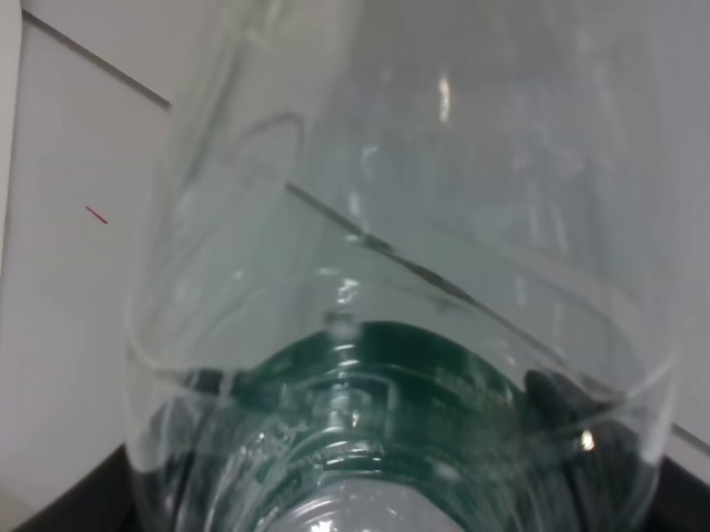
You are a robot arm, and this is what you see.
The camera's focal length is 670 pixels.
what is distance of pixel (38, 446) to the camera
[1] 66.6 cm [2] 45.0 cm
2
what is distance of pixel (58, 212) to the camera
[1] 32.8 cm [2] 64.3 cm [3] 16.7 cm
1
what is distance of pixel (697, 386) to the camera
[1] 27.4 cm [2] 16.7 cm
1
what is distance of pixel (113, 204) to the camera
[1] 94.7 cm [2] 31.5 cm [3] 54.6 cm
2
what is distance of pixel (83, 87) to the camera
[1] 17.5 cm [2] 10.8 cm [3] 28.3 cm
3
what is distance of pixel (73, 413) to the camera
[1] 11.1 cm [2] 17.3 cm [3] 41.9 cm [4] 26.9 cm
3
